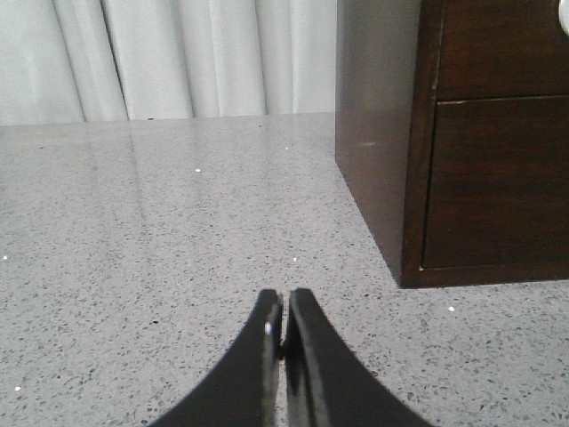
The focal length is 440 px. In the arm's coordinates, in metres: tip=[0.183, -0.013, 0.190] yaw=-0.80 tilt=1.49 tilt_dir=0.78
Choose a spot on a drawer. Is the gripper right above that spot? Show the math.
Drawer: pixel (498, 44)
Where the gripper would land: below the picture
Error right in the picture ~ 0.109 m
Error up in the picture ~ 0.137 m
Picture right, in the arm's axes = (cos(yaw), sin(yaw)) = (cos(-0.80), sin(-0.80)) = (0.697, -0.717)
Picture up, in the arm's axes = (-sin(yaw), cos(yaw)) = (0.717, 0.697)
Move = error right * picture right + error up * picture up = 0.109 * (0.697, -0.717) + 0.137 * (0.717, 0.697) = (0.174, 0.017) m
Goal = tip + move = (0.183, -0.013) + (0.174, 0.017) = (0.357, 0.004) m
Distance to move = sqrt(0.174**2 + 0.017**2) = 0.175 m
Lined up (within 0.02 m)? 0.175 >= 0.02, so no
